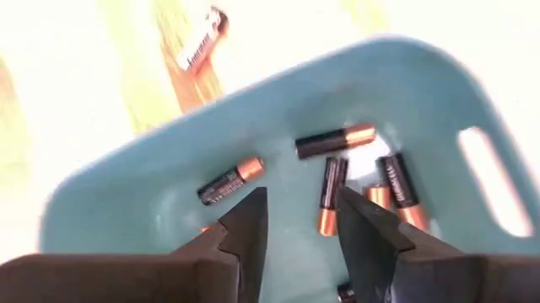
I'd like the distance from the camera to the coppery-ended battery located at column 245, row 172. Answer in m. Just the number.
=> 0.174
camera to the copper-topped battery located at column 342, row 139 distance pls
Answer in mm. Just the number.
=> 166
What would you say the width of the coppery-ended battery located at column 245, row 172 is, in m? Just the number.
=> 0.014
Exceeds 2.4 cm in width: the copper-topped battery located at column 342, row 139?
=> no
